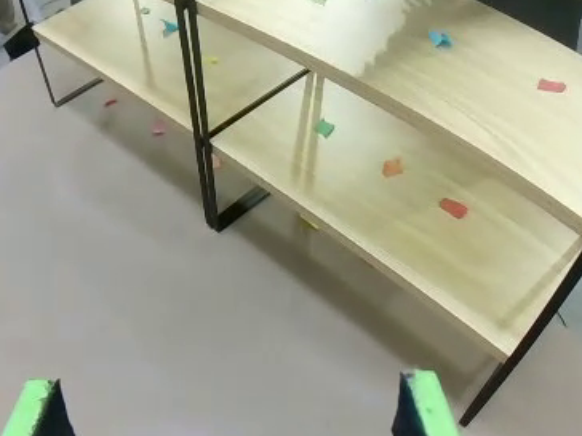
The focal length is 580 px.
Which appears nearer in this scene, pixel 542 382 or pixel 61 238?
pixel 542 382

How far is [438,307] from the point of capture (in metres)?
0.517

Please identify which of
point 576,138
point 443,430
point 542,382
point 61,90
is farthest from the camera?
point 61,90

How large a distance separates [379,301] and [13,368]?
45.4 cm

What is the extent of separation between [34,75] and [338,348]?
29.87 inches

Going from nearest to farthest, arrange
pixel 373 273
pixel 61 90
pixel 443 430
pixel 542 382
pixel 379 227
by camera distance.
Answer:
1. pixel 443 430
2. pixel 379 227
3. pixel 542 382
4. pixel 373 273
5. pixel 61 90

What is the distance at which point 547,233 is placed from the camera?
563mm

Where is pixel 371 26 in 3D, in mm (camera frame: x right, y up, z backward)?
(72, 164, -475)

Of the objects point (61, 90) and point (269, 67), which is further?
point (61, 90)

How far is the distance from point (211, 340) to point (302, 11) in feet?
1.252

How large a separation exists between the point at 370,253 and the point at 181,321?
0.846ft

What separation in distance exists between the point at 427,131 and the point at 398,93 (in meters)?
0.037

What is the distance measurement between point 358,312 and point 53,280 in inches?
15.45

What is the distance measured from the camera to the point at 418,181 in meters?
0.608

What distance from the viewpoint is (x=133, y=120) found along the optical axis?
90.4 centimetres

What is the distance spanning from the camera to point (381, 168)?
61.9 centimetres

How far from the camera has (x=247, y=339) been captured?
0.660 m

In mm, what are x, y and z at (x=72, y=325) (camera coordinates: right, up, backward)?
(-266, -131, -664)

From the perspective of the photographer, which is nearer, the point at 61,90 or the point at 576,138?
the point at 576,138

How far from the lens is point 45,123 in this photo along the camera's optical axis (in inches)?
35.55

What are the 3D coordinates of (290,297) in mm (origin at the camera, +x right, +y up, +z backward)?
(0, -97, -698)

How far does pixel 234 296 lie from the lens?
69.8 cm

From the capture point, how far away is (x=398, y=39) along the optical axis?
465 millimetres
